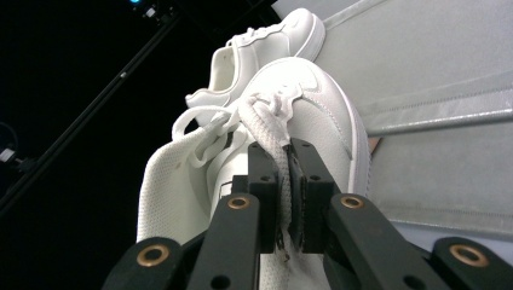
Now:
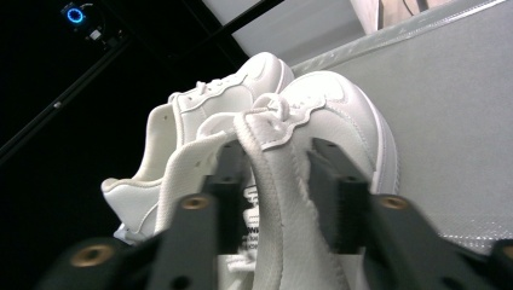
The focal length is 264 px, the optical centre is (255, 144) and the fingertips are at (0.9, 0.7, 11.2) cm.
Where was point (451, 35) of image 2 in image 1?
out of view
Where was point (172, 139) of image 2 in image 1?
[230, 72]
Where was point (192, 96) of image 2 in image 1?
[245, 37]
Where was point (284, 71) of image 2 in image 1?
[316, 23]
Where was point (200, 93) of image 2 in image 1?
[250, 36]
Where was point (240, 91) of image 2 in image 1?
[279, 36]
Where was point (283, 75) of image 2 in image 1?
[315, 26]
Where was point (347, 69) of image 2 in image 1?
[367, 16]
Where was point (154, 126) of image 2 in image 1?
[216, 63]
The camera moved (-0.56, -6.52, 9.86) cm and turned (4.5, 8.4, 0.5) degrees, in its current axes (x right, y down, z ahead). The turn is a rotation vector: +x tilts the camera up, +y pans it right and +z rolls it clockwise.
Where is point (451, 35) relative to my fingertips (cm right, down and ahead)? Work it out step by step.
Match in image 1: out of view, so can't triangulate
Depth by eye ≈ 22.7 cm
Right of the camera ≈ 17.1 cm
Down from the camera ≈ -9.5 cm
From the fingertips = (right, down, depth) - fingertips = (17.1, -9.5, 22.7) - (0.9, 0.7, 11.2) = (16.2, -10.2, 11.5) cm
Would the fingertips close on that exact spot? no
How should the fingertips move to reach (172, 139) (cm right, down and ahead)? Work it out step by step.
Match in image 1: (230, 72)
Lens distortion: small
Corrected for the turn = (230, 72) rotated by (-4.5, -8.4, -0.5) degrees = (190, 93)
Disparity in y = 93 - 139 = -46 px
Pixels from centre = 93 - 144 = -51 px
Depth = (focal length × move down - pixels from centre × move ahead) / disparity = (264 × (-6.52) - (-51) × 9.86) / (-46) = (-1721.28 - (-502.86)) / (-46) = -1218.42 / (-46) = 26.5 cm
Right of the camera = (x - centre x) × depth / focal length = (172 - 255) × 26.5 / 264 = -8.3 cm
Down from the camera = (y - centre y) × depth / focal length = (139 - 144) × 26.5 / 264 = -0.5 cm
From the fingertips = (right, down, depth) - fingertips = (-8.3, -0.5, 26.5) - (0.9, 0.7, 11.2) = (-9.2, -1.2, 15.3) cm
Would the fingertips close on that exact spot? no
